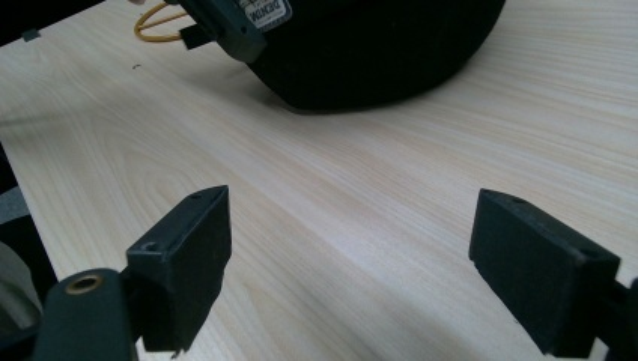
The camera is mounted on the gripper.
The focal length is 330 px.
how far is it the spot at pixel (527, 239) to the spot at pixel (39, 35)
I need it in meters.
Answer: Around 0.666 m, point to point.
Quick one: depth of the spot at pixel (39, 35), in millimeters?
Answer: 489 mm or so.
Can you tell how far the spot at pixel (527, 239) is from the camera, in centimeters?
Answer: Roughly 7.4 cm from the viewpoint.
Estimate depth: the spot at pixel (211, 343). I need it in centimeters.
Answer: The depth is 13.6 cm.
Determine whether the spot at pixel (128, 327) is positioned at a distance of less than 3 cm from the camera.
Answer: No.
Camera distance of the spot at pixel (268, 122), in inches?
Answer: Looks like 9.0 in.
